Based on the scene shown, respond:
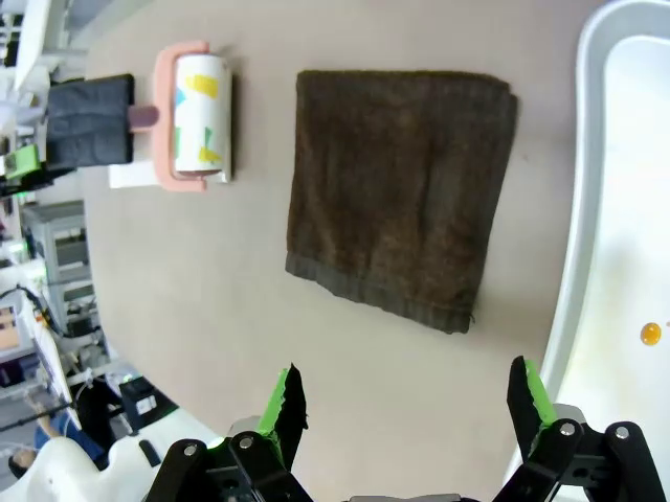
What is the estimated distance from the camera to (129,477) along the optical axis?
1.695 feet

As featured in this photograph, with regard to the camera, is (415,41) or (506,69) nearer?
(506,69)

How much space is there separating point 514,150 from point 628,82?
0.279 ft

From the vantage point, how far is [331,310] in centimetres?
30.5

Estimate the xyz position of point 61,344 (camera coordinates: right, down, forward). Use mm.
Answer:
(-1414, 433, 1641)

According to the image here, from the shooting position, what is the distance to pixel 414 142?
0.227 m

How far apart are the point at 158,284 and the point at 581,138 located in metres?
0.487

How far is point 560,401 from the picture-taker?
20.6 centimetres

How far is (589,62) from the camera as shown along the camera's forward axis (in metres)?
0.144

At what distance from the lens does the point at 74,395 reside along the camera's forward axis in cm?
171.5

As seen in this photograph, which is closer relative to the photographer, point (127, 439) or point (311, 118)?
point (311, 118)

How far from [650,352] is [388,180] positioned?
0.203 meters

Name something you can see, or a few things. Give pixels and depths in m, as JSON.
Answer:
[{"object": "cloth", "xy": [403, 192], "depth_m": 0.239}]

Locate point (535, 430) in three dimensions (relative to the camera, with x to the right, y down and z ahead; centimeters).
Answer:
(5.7, 4.6, 8.8)

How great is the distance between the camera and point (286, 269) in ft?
1.015

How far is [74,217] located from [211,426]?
1675 mm

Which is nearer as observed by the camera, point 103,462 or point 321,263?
point 321,263

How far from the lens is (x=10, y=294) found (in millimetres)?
1742
